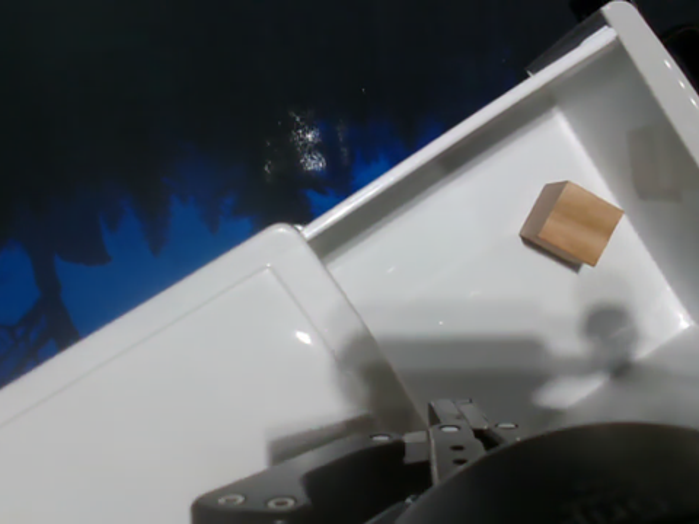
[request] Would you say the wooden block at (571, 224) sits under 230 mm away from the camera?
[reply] No
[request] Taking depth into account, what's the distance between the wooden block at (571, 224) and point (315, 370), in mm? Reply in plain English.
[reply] roughly 144 mm
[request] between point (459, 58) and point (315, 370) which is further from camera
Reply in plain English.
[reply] Point (459, 58) is more distant.
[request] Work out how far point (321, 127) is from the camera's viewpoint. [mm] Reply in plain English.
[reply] Roughly 425 mm from the viewpoint.
